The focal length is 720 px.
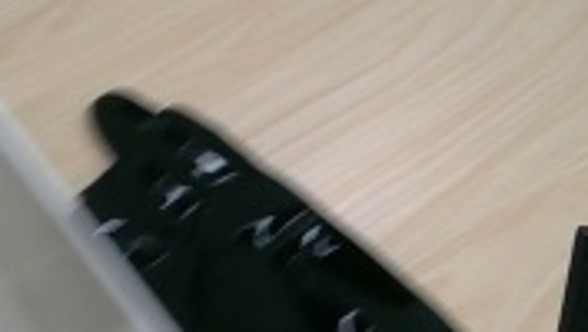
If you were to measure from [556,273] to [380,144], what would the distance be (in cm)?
10.2

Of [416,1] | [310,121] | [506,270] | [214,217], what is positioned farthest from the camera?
[416,1]

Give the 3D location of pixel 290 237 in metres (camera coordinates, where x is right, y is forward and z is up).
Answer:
(-0.002, 0.315, -0.031)

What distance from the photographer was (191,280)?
0.290m

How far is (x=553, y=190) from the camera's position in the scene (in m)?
0.372

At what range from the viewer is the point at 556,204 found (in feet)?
1.208

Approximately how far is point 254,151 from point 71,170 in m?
0.088

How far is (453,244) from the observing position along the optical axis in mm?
343

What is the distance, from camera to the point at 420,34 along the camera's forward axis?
0.422 meters

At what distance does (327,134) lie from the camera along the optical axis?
1.207ft

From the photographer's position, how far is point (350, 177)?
1.163ft

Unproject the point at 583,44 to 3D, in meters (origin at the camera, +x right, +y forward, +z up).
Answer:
(0.164, 0.441, 0.068)

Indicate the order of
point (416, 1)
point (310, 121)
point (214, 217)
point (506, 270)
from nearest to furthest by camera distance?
point (214, 217) < point (506, 270) < point (310, 121) < point (416, 1)

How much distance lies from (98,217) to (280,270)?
0.081 meters

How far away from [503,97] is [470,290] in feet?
0.403

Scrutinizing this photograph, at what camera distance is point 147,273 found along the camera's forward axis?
0.945ft

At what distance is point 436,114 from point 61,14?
0.678ft

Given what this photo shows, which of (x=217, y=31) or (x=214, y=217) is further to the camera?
(x=217, y=31)

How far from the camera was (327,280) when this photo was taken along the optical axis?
0.302 metres

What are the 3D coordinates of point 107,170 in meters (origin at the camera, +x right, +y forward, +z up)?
(-0.084, 0.317, -0.002)

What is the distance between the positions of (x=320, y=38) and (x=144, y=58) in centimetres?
9.8

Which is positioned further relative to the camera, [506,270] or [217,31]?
[217,31]

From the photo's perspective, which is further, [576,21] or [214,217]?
[576,21]
